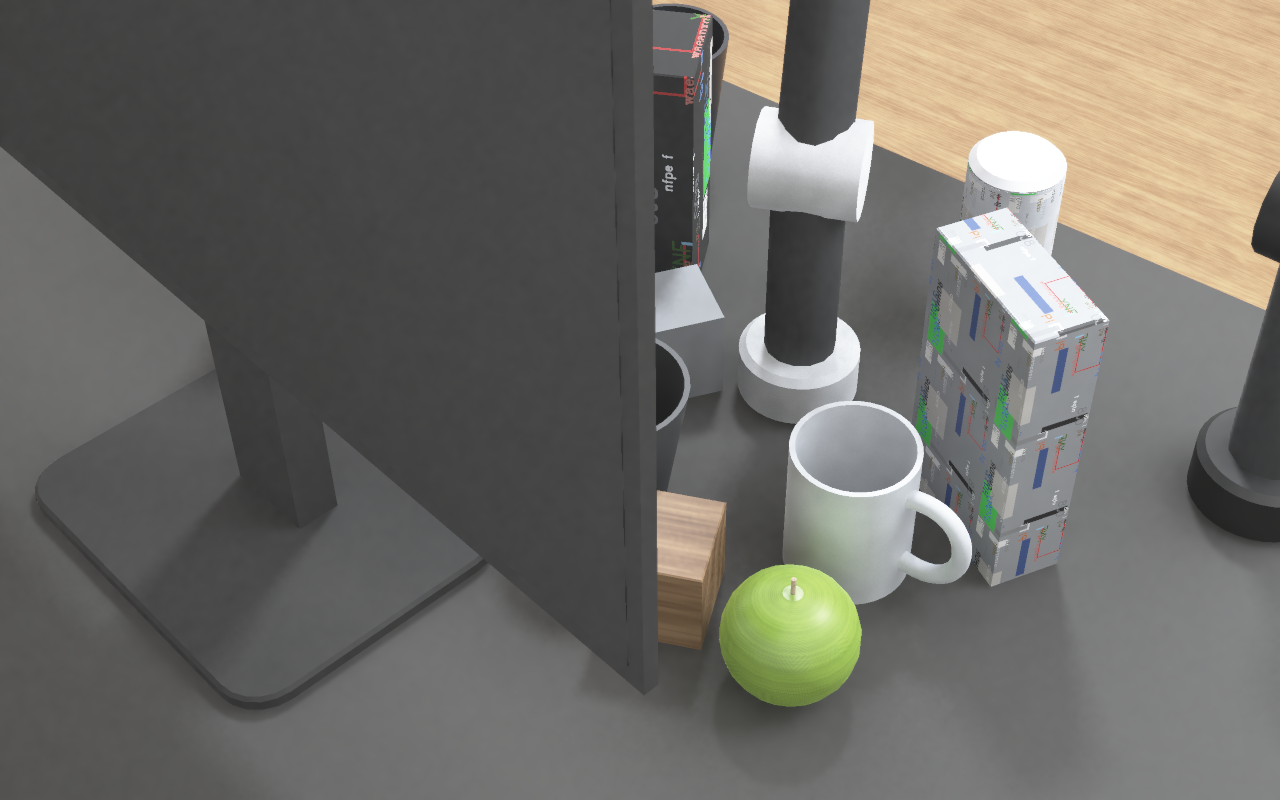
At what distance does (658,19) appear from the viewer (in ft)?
3.52

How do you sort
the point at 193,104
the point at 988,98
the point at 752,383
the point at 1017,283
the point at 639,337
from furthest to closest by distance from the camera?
the point at 988,98 → the point at 752,383 → the point at 1017,283 → the point at 193,104 → the point at 639,337

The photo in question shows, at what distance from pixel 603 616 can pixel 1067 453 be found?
0.29 meters

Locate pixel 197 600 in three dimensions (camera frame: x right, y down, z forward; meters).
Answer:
(-0.227, 0.103, 0.977)

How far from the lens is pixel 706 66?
1075 mm

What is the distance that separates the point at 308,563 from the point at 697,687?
0.21 meters

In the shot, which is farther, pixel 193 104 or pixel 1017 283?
pixel 1017 283

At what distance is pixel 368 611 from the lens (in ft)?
3.18

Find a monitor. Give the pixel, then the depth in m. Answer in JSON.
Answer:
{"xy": [381, 295], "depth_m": 0.763}

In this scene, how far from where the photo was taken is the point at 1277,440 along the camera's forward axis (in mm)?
975

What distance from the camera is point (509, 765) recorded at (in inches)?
35.98

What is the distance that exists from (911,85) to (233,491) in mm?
1729

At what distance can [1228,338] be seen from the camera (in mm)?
1123

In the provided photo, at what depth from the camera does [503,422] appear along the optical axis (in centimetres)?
73.7

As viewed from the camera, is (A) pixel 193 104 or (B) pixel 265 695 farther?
(B) pixel 265 695

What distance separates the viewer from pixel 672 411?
1.01m

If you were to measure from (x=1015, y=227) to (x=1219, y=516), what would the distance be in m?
0.21

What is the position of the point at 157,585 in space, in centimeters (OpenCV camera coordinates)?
(-25.0, 9.6, 98.4)

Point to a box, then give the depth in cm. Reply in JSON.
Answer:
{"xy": [1004, 390], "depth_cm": 91.0}
